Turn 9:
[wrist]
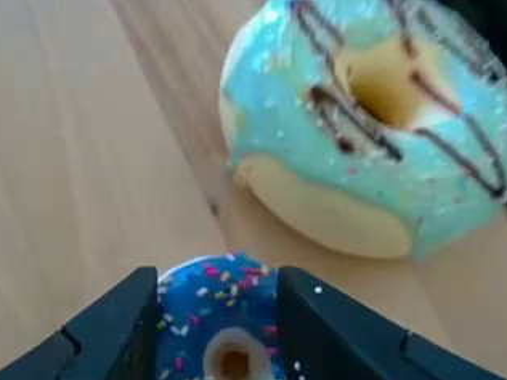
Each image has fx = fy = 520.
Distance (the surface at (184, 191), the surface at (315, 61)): 4.9 cm
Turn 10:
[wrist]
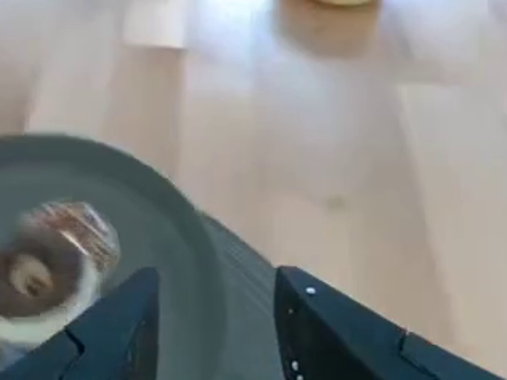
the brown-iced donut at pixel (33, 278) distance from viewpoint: 19.9 cm
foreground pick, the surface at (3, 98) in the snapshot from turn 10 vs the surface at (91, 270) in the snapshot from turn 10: The surface at (91, 270) in the snapshot from turn 10
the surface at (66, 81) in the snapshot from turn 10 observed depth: 32.1 cm
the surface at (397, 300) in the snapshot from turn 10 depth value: 27.6 cm
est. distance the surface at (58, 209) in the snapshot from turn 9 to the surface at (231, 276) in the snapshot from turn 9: 4.8 cm
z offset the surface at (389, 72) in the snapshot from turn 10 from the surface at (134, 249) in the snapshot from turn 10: 11.8 cm
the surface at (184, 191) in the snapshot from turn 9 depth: 14.1 cm
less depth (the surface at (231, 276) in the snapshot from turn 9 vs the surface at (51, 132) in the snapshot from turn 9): The surface at (231, 276) in the snapshot from turn 9
